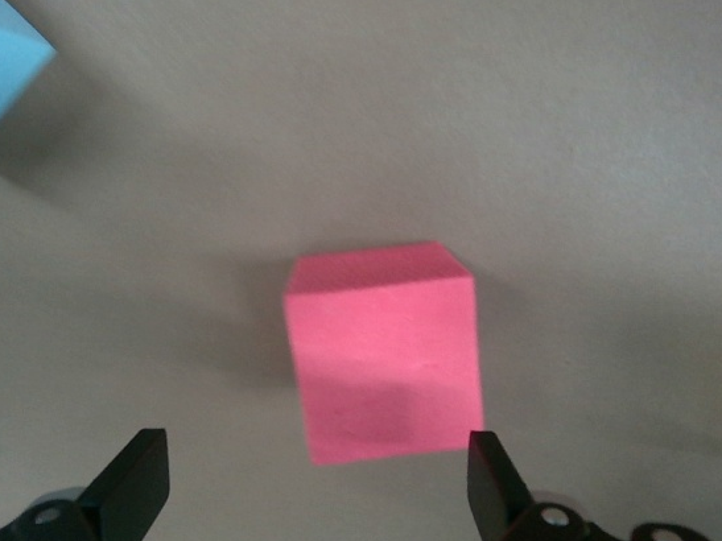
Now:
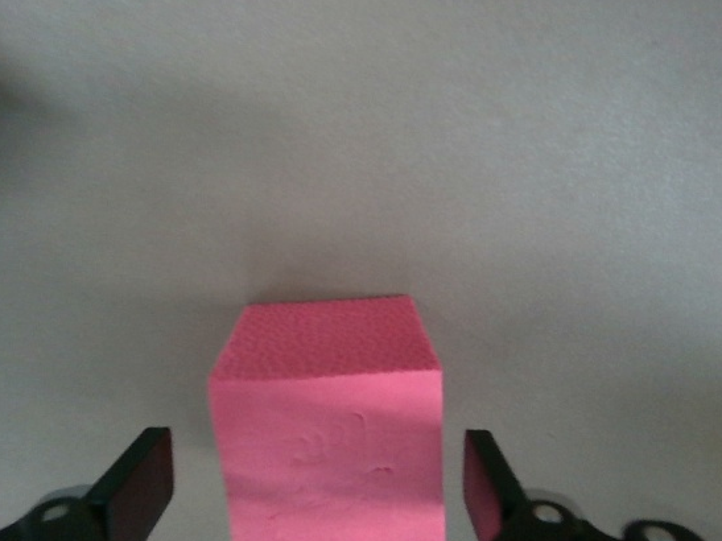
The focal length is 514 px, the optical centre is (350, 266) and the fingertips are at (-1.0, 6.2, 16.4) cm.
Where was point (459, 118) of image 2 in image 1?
[471, 87]
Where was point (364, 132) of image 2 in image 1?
[392, 102]
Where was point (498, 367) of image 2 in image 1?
[517, 302]
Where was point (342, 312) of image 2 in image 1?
[383, 253]
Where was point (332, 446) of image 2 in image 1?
[386, 347]
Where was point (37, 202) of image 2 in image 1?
[122, 178]
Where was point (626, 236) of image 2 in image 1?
[619, 181]
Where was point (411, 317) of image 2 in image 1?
[441, 253]
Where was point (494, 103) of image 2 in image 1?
[500, 73]
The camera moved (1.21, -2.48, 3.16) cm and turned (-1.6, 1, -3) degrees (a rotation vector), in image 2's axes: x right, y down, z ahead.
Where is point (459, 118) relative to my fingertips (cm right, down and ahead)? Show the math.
Same point in image 1: (471, 87)
Lens distortion: small
Corrected for the turn = (471, 87) rotated by (1.6, -1, 3) degrees = (472, 78)
Shift in y = 78 - 118 = -40 px
Pixels from centre = 78 - 266 = -188 px
Depth = (focal length * move down - pixels from centre * move ahead) / shift = (514 * (-2.48) - (-188) * 3.16) / (-40) = (-1274.72 - (-594.08)) / (-40) = -680.64 / (-40) = 17.0 cm
Right of the camera = (x - centre x) * depth / focal length = (459 - 350) * 17.0 / 514 = 3.6 cm
Down from the camera = (y - centre y) * depth / focal length = (118 - 266) * 17.0 / 514 = -4.9 cm
From the fingertips = (right, down, depth) - fingertips = (3.6, -4.9, 17.0) - (-1.0, 6.2, 16.4) = (4.6, -11.1, 0.6) cm
Is that point where the fingertips would close? no
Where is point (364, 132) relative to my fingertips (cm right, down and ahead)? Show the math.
Same point in image 1: (392, 102)
Lens distortion: small
Corrected for the turn = (392, 102) rotated by (1.6, -1, 3) degrees = (392, 89)
Shift in y = 89 - 132 = -43 px
Pixels from centre = 89 - 266 = -177 px
Depth = (focal length * move down - pixels from centre * move ahead) / shift = (514 * (-2.48) - (-177) * 3.16) / (-43) = (-1274.72 - (-559.32)) / (-43) = -715.4 / (-43) = 16.6 cm
Right of the camera = (x - centre x) * depth / focal length = (364 - 350) * 16.6 / 514 = 0.5 cm
Down from the camera = (y - centre y) * depth / focal length = (132 - 266) * 16.6 / 514 = -4.3 cm
From the fingertips = (right, down, depth) - fingertips = (0.5, -4.3, 16.6) - (-1.0, 6.2, 16.4) = (1.5, -10.5, 0.2) cm
Is that point where the fingertips would close? no
